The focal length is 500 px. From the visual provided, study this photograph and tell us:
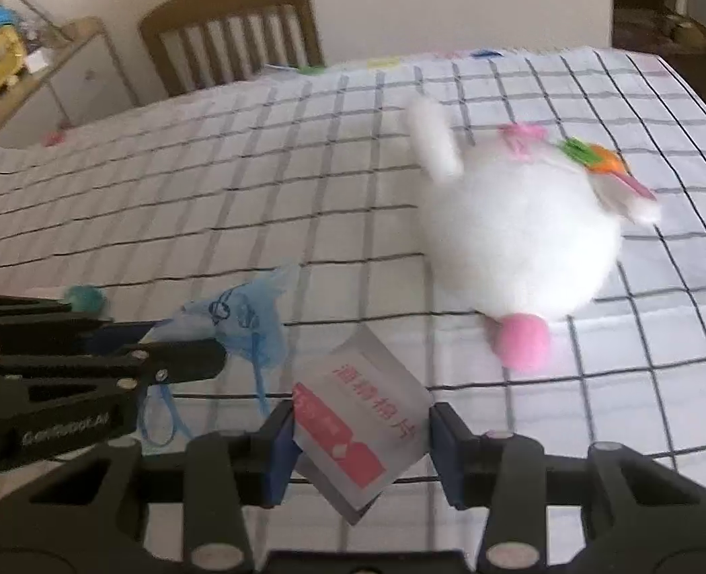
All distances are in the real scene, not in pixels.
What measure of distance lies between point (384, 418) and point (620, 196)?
140 mm

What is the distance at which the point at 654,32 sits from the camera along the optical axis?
203.3 centimetres

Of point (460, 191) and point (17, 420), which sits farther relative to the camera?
point (460, 191)

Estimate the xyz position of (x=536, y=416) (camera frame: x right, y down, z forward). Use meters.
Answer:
(0.086, 0.060, 0.219)

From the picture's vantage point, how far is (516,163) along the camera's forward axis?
0.207 metres

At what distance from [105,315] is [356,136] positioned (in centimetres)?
24.6

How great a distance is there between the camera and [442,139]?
0.706 feet

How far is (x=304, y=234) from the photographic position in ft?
1.112

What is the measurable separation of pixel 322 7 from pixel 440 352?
1076mm

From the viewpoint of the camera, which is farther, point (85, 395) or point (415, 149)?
point (415, 149)

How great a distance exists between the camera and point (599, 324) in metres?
0.242

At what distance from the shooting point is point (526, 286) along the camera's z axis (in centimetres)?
21.5

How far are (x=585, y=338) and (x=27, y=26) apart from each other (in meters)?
1.341

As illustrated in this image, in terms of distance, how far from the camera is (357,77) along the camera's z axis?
1.608 feet

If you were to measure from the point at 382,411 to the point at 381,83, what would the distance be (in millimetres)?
405

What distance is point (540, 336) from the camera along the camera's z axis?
0.720ft

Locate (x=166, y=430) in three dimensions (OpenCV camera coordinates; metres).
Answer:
(-0.102, 0.077, 0.252)

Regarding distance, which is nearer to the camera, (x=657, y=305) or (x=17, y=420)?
(x=17, y=420)

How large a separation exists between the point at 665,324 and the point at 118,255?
1.270ft

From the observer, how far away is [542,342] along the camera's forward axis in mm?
220

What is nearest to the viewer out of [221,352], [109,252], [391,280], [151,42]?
[221,352]

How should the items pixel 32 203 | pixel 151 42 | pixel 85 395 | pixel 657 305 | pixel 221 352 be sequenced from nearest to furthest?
pixel 85 395, pixel 221 352, pixel 657 305, pixel 32 203, pixel 151 42

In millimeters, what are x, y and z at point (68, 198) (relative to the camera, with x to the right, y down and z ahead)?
(-302, -95, 466)
